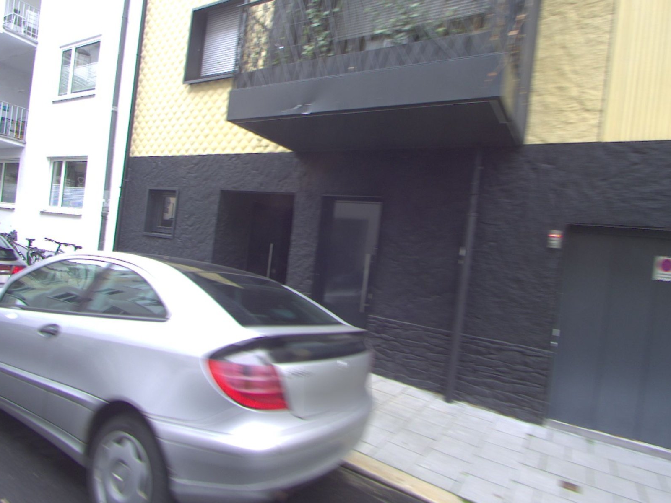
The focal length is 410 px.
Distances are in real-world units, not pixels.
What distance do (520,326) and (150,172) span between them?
728 centimetres

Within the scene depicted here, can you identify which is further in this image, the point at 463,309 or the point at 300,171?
the point at 300,171

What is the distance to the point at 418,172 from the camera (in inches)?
216

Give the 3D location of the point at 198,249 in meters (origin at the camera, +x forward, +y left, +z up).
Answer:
(7.50, 2.49, 0.03)

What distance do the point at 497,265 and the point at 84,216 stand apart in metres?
9.01

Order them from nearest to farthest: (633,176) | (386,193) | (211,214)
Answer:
(633,176) < (386,193) < (211,214)

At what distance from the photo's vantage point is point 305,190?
6.36 meters

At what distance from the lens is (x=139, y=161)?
336 inches

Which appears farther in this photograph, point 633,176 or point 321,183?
point 321,183

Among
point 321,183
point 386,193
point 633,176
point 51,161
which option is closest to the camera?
point 633,176

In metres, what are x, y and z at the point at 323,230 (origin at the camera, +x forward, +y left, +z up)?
(6.29, 0.18, 0.31)

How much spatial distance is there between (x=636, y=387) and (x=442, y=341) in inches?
80.6

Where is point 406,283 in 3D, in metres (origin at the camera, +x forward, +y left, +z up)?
(5.41, -0.93, -0.41)

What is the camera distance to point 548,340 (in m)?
4.54

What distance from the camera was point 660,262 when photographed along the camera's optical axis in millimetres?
4470

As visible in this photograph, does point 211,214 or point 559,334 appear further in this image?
point 211,214

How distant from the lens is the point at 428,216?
5332mm

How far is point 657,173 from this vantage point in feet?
13.8

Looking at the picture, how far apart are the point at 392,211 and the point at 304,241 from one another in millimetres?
1456

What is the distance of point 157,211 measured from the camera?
8.37m

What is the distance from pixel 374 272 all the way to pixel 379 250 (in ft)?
1.02

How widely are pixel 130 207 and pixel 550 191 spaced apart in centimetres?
772

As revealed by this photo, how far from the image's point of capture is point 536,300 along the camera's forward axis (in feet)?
15.1
